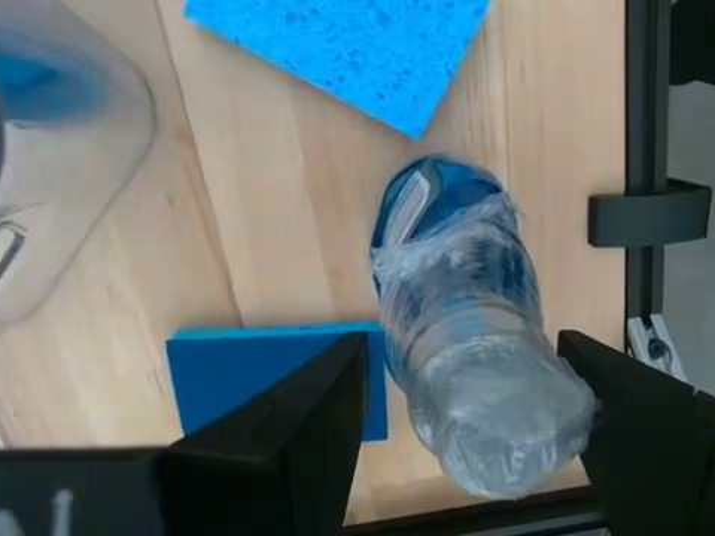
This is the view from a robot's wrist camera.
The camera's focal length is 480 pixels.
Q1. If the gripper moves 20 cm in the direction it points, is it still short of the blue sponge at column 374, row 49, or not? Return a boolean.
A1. false

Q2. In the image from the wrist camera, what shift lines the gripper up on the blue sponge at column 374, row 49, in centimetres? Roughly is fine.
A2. 3 cm left / 7 cm up

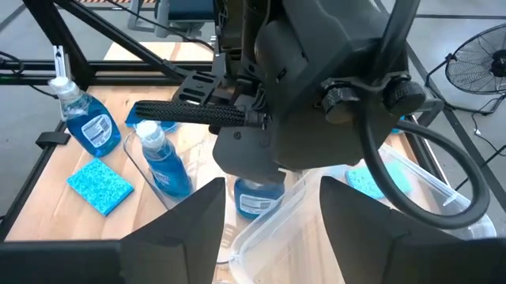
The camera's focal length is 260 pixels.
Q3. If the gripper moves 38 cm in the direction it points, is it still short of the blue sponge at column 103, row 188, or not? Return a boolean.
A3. false

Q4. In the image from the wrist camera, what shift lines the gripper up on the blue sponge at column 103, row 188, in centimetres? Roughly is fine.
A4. 27 cm left / 17 cm down

